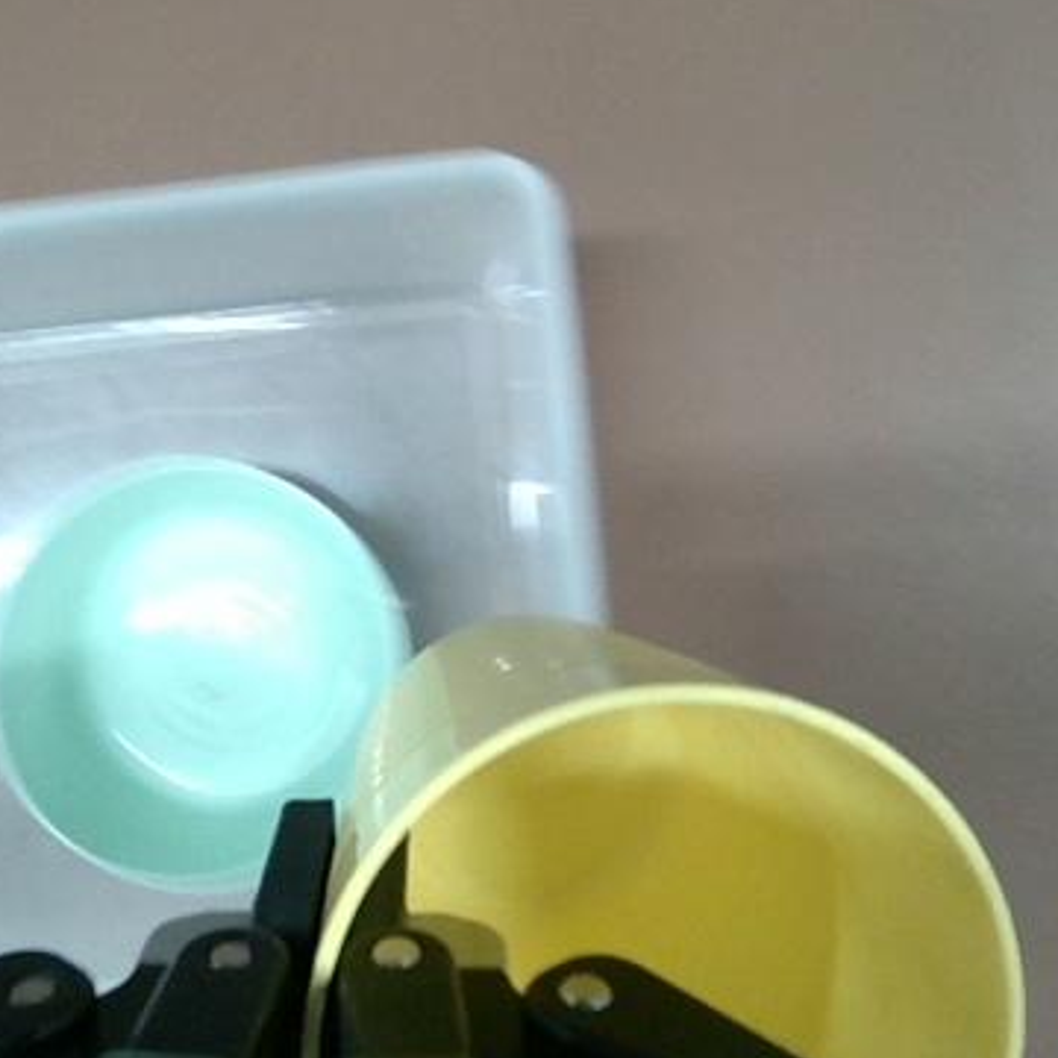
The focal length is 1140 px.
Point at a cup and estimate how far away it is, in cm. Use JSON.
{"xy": [595, 794], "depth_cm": 20.3}
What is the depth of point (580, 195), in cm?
36.7
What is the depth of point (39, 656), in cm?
35.9
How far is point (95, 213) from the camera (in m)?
0.268
